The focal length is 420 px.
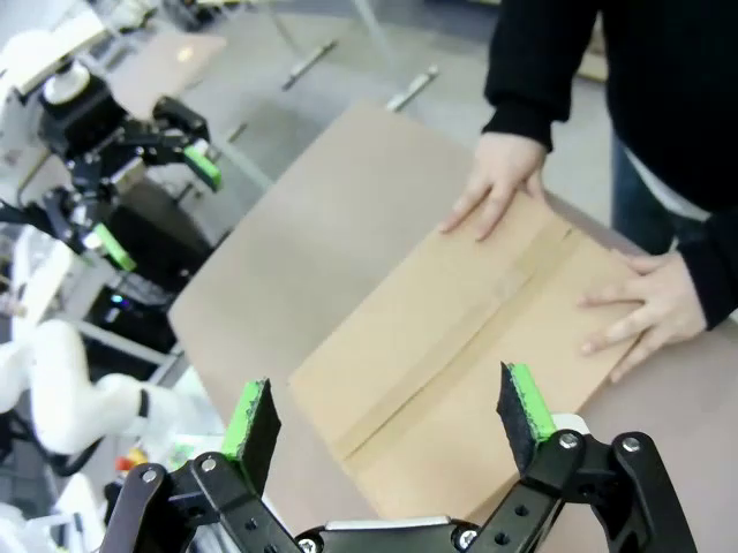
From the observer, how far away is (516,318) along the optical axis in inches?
15.49

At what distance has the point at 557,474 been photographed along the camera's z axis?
8.4cm

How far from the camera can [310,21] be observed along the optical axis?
2.85m

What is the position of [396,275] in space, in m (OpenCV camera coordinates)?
(0.030, -0.012, 0.471)

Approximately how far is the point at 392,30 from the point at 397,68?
479mm

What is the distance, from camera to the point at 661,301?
0.32m

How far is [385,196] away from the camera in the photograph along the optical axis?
664 mm

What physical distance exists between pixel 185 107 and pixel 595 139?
163.1 cm

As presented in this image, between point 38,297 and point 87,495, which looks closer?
point 87,495

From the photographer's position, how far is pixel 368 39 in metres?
2.37

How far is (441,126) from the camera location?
74.15 inches

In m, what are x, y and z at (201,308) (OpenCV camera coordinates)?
(-0.321, 0.042, 0.756)

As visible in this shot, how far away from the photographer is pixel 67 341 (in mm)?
578

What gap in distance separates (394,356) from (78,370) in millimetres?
529

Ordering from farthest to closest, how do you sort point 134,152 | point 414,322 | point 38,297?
point 38,297
point 414,322
point 134,152

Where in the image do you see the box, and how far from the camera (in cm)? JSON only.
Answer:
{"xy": [462, 345], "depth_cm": 40.7}

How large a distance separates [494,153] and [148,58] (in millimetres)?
2076

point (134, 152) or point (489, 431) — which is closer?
point (134, 152)
